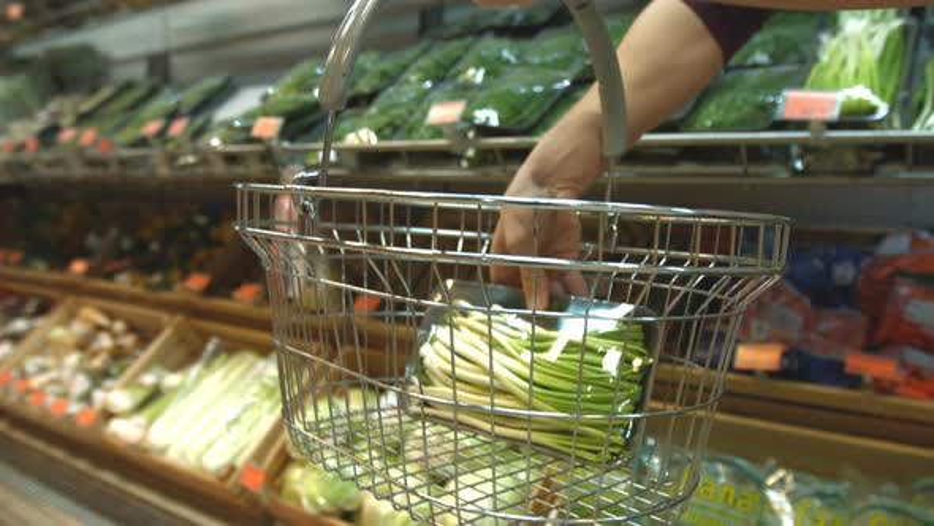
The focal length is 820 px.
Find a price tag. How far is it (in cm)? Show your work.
Position in the image: (811, 105)
Edge pixels: (781, 106), (839, 105)
Apparent size = √((839 - 781)² + (106 - 105)²) = 58 px
Real size ≈ 7.6 cm
Depth = focal length × real size / apparent size = 820 × 7.6 / 58 = 107.4 cm
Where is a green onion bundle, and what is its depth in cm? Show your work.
Position in the image: (535, 382)
Edge pixels: (421, 360), (640, 398)
Apparent size = √((640 - 421)² + (398 - 360)²) = 222 px
Real size ≈ 22.5 cm
Depth = focal length × real size / apparent size = 820 × 22.5 / 222 = 83.1 cm
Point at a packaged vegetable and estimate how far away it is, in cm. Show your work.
Position in the image: (741, 100)
Edge pixels: (681, 127), (801, 73)
Apparent size = √((801 - 681)² + (127 - 73)²) = 132 px
Real size ≈ 19.8 cm
Depth = focal length × real size / apparent size = 820 × 19.8 / 132 = 123.0 cm
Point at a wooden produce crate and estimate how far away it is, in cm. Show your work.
Position in the image: (182, 357)
Edge pixels: (190, 487), (201, 322)
Apparent size = √((201 - 190)² + (487 - 322)²) = 165 px
Real size ≈ 40.7 cm
Depth = focal length × real size / apparent size = 820 × 40.7 / 165 = 202.3 cm
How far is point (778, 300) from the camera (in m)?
1.327
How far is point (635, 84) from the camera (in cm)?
90.5
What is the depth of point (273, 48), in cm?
245.7
